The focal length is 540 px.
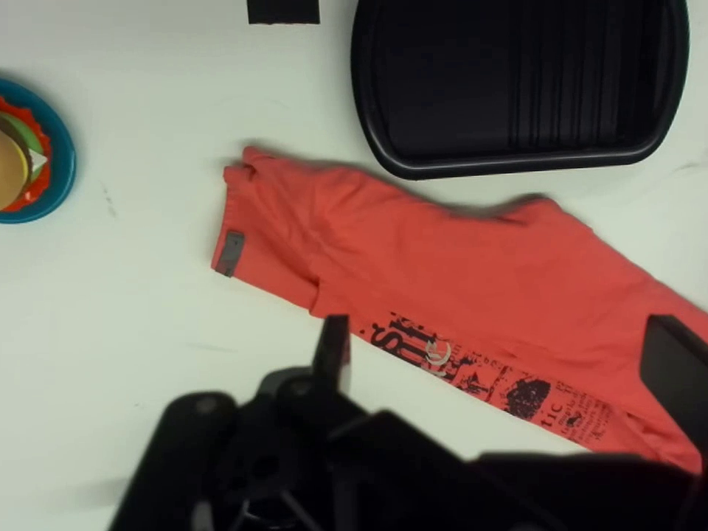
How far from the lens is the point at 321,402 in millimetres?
111

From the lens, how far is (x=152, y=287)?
434 mm

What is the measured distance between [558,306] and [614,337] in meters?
0.07

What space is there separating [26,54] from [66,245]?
0.436ft

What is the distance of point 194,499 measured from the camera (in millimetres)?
87

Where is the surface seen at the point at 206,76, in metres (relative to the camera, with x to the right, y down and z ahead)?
(-0.105, -0.135, 0.394)

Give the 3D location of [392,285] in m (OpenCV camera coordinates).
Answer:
(0.031, 0.016, 0.433)

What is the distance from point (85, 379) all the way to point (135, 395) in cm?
3.9

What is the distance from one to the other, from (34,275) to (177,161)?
139mm

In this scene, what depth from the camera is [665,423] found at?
471 millimetres

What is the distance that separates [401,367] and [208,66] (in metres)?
0.28

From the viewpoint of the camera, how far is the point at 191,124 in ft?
1.32

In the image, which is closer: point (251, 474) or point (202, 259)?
point (251, 474)

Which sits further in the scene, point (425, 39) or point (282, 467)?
point (425, 39)

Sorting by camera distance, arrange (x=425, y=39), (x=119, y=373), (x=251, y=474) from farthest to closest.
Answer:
(x=119, y=373) > (x=425, y=39) > (x=251, y=474)

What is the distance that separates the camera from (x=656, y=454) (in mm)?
485

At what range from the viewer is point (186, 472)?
0.303ft

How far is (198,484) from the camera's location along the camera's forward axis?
0.09 meters

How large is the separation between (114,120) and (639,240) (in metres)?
0.43

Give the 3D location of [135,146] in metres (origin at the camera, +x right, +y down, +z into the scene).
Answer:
(-0.158, -0.086, 0.403)

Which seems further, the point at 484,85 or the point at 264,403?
the point at 484,85

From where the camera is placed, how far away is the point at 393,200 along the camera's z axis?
41.3cm

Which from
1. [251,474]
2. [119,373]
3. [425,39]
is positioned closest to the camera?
[251,474]
